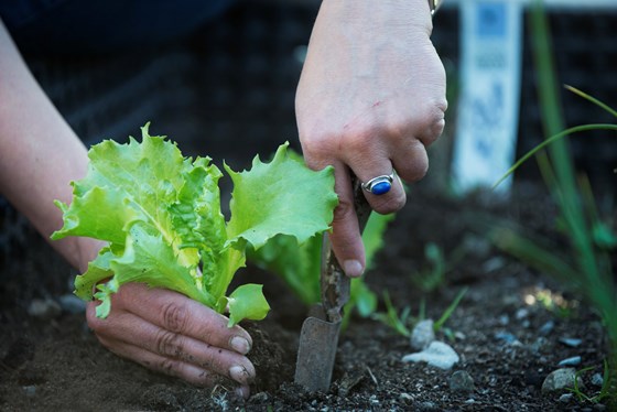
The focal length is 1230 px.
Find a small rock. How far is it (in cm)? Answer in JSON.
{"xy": [435, 356], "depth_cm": 88.8}
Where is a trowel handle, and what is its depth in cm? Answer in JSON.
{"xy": [334, 269], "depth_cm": 81.2}
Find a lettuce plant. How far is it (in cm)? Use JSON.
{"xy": [188, 219], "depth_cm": 77.9}
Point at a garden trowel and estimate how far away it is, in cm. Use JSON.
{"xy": [327, 313], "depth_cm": 81.7}
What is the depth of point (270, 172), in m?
0.780
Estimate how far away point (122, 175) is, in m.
0.785
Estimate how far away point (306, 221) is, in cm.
74.9
